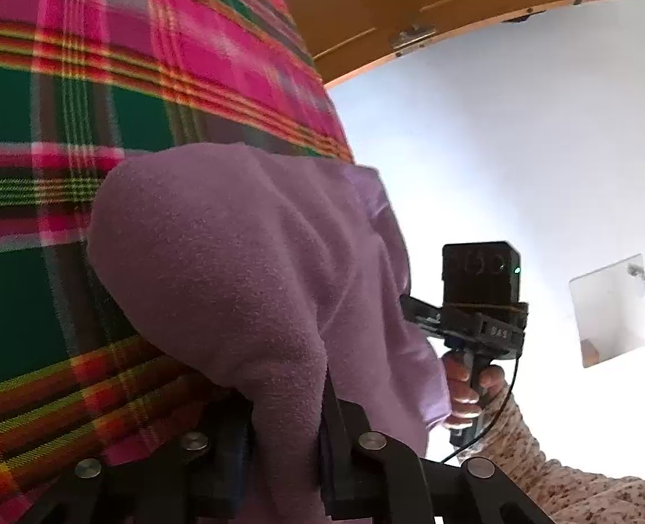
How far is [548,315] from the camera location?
1.406 m

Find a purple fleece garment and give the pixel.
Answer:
(232, 278)

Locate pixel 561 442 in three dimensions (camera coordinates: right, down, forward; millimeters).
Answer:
(1335, 938, 1404)

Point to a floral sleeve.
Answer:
(603, 505)

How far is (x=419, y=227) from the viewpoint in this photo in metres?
1.596

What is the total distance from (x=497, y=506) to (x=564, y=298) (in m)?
1.718

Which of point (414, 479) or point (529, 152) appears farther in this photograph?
point (529, 152)

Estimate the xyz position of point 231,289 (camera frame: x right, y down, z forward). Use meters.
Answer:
(-0.023, 0.007, 0.085)

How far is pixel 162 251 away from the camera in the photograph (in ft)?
0.267

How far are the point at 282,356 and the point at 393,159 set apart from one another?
63.70 inches

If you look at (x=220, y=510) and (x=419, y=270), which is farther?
(x=419, y=270)

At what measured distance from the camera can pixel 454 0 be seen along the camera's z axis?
1.145 metres

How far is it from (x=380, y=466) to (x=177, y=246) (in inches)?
2.85

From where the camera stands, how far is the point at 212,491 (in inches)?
2.45

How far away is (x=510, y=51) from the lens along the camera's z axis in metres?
1.276

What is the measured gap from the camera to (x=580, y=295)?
1339mm

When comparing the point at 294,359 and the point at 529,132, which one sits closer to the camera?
the point at 294,359

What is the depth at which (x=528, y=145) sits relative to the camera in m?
1.342

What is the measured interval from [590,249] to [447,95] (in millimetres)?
970
